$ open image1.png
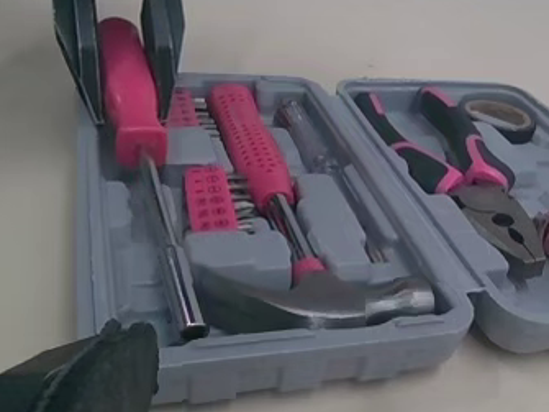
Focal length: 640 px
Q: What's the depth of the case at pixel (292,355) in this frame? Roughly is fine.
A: That's 178 millimetres.
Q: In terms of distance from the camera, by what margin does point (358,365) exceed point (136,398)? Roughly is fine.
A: Point (358,365) is 94 millimetres farther back.
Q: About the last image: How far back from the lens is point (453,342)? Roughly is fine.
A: Estimated at 192 millimetres.
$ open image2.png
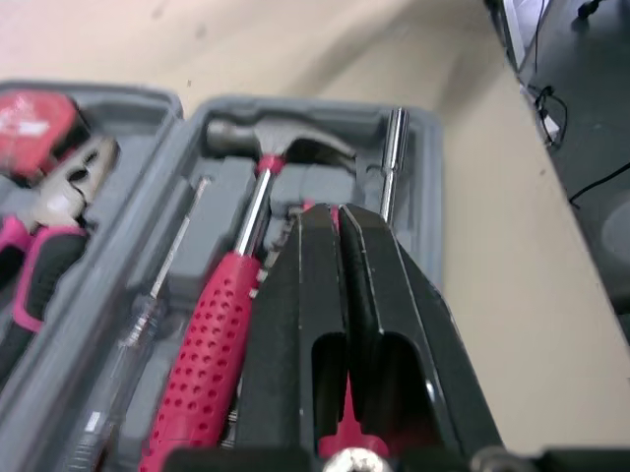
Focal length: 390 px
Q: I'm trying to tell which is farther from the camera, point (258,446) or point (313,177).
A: Looks like point (313,177).
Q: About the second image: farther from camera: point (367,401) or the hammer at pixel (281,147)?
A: Probably the hammer at pixel (281,147).
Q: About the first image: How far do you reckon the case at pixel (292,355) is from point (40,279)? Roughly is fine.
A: Close to 94 millimetres.
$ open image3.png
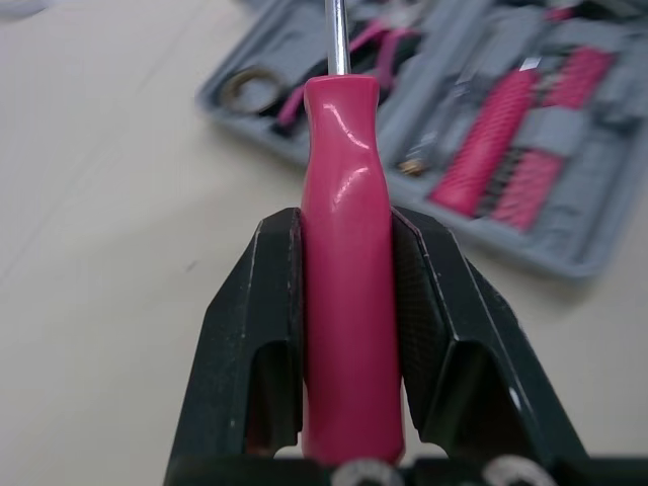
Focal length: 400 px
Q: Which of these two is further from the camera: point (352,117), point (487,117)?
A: It would be point (487,117).
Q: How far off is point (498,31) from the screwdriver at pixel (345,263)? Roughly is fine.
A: About 274 millimetres apart.
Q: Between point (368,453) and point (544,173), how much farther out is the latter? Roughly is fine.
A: The gap is 145 millimetres.
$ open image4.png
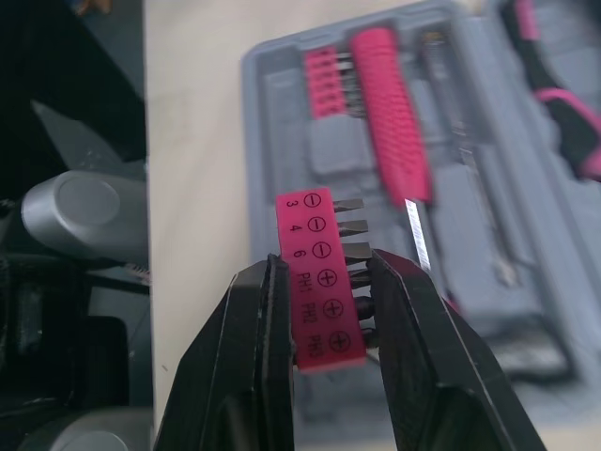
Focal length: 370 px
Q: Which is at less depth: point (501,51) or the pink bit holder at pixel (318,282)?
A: Looks like the pink bit holder at pixel (318,282).
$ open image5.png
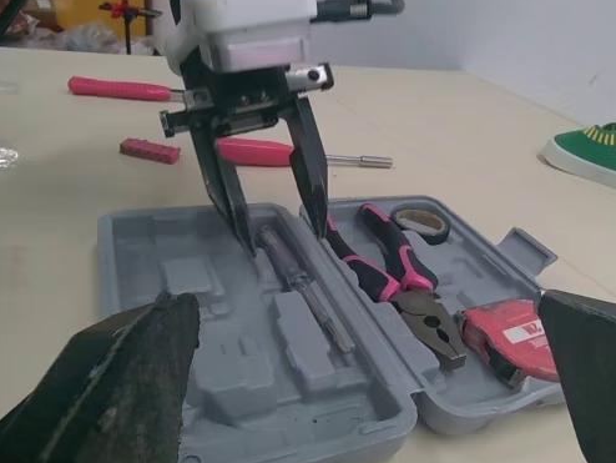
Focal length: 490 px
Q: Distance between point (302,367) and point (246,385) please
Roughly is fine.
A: About 28 millimetres, straight-line.
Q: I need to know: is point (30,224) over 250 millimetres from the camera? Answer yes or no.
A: Yes.
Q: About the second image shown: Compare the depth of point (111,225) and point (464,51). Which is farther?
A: Looks like point (464,51).
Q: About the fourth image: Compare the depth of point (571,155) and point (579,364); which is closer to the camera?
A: Point (579,364) is in front.
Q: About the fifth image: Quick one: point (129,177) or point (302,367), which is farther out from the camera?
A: Point (129,177) is the more distant one.
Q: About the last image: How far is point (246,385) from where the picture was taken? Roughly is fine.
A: Point (246,385) sits about 204 millimetres away.
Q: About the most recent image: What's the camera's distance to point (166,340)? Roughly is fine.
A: 83 millimetres.
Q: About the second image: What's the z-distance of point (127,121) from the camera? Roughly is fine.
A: The camera is 214 millimetres from point (127,121).
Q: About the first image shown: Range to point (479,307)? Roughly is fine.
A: 212 millimetres.
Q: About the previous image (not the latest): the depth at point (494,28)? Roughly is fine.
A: Point (494,28) sits about 167 millimetres away.
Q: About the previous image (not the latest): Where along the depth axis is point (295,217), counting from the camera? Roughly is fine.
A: The depth is 102 millimetres.
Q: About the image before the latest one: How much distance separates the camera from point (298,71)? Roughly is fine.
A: Somewhere near 198 millimetres.
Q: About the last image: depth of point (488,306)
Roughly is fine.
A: About 267 millimetres.
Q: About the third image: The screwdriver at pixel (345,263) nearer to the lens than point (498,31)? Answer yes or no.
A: Yes.
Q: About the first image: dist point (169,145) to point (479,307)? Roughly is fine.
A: 140 millimetres or so.
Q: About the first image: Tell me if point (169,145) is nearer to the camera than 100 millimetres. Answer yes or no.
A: No.
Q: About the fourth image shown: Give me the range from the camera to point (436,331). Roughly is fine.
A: Approximately 63 millimetres.
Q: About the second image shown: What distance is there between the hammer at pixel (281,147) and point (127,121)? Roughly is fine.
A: ~97 millimetres
